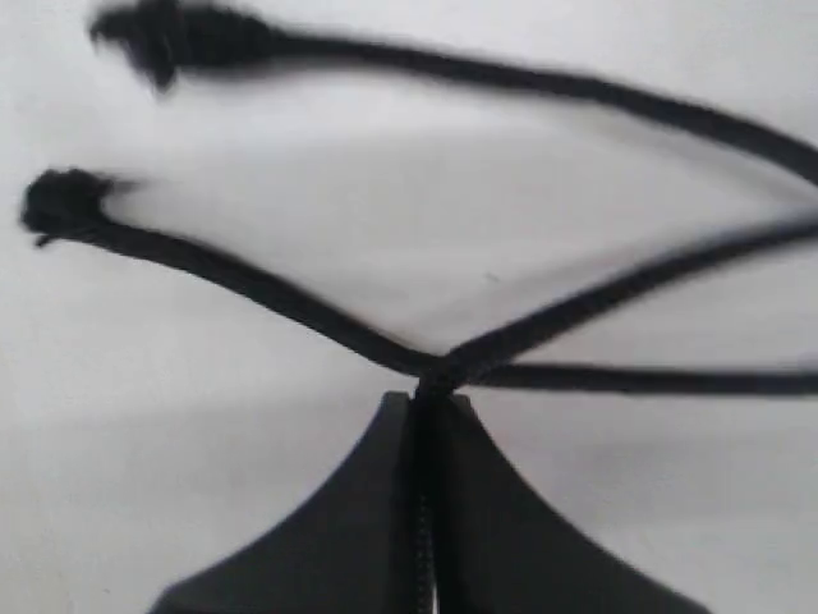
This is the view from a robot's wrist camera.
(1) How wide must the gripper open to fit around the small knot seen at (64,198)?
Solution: 0.018 m.
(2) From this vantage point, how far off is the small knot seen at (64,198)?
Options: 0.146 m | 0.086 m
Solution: 0.146 m
